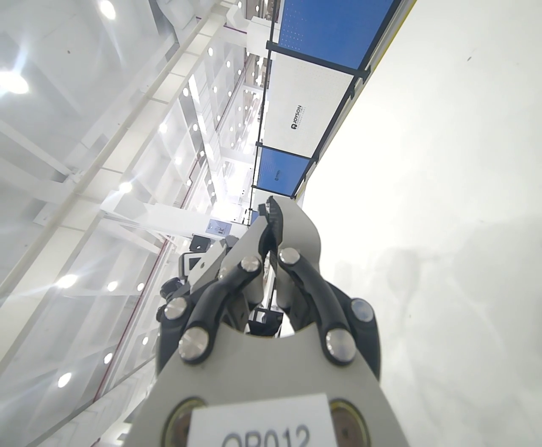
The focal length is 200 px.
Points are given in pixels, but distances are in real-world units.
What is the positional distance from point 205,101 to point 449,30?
8.78 m

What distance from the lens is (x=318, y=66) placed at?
2027 mm

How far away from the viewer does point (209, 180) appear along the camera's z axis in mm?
8022

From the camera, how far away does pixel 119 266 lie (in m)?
5.88

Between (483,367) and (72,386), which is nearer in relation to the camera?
(483,367)

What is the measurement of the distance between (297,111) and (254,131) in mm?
6142

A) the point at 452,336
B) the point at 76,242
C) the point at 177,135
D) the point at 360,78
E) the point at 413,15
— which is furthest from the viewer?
the point at 177,135

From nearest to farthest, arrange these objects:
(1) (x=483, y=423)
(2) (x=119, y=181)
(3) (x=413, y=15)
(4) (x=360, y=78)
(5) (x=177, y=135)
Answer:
(1) (x=483, y=423), (3) (x=413, y=15), (4) (x=360, y=78), (2) (x=119, y=181), (5) (x=177, y=135)

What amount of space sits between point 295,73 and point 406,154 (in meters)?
2.42

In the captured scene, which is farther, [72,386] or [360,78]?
[72,386]

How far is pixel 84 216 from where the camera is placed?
463.0cm

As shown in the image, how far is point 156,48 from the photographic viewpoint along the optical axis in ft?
20.71

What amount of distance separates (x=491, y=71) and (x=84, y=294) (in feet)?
24.83

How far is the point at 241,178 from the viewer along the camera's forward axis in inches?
311.03

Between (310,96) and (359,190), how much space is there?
2.46 metres

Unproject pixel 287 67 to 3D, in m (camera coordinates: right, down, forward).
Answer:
(0.160, -1.619, 2.075)

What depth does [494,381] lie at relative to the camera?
0.344ft

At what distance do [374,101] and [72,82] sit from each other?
7.22 m

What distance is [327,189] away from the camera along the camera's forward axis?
48.1cm

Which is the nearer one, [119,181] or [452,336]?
[452,336]

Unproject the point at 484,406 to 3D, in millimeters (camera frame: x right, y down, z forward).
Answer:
(120, 108, 106)

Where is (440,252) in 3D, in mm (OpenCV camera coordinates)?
(138, 31, 158)

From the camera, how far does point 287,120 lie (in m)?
2.63
